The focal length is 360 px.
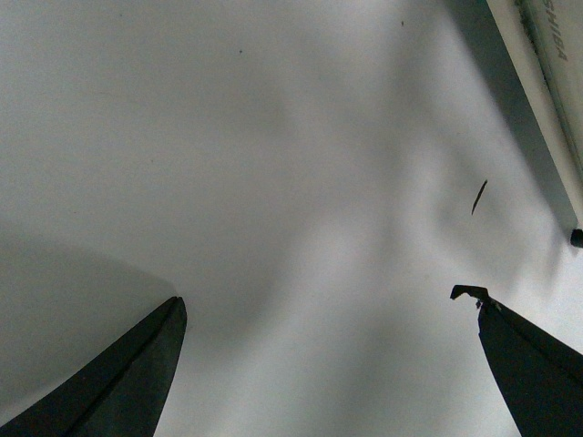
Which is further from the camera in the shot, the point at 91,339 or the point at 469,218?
the point at 469,218

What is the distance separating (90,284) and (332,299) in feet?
0.265

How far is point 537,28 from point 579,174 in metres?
0.096

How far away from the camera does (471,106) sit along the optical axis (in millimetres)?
169

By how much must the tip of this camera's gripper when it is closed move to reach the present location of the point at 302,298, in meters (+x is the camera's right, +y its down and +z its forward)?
(-0.005, 0.004, 0.025)

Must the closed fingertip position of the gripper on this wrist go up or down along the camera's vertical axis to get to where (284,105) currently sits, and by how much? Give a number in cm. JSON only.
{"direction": "up", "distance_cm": 5.7}

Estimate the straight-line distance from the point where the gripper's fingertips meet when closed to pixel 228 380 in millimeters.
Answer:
41

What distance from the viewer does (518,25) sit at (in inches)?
4.73

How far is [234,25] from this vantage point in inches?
3.76

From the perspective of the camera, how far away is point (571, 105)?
138 millimetres

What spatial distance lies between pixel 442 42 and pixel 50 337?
16.7cm

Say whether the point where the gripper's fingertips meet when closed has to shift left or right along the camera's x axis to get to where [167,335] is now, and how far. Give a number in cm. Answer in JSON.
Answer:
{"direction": "left", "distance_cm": 3.8}

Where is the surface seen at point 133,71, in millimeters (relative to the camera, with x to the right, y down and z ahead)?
(-37, -35, 84)

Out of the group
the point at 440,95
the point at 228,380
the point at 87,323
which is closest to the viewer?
the point at 87,323

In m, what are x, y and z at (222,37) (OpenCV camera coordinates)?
(-0.018, -0.049, 0.094)

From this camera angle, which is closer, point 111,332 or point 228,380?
point 111,332

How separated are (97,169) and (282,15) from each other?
6.6cm

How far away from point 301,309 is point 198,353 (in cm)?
3.8

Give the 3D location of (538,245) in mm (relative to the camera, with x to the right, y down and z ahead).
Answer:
(175, 15, 254)

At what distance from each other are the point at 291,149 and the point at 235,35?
3.5 centimetres

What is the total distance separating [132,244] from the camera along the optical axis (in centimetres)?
9.1

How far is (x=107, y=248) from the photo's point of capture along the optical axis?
3.44 inches

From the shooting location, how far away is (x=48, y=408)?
0.207 ft

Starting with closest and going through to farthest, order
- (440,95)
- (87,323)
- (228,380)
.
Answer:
(87,323)
(228,380)
(440,95)

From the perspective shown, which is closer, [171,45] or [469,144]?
[171,45]

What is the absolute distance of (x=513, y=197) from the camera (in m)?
0.214

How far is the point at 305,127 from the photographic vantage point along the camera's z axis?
0.114 meters
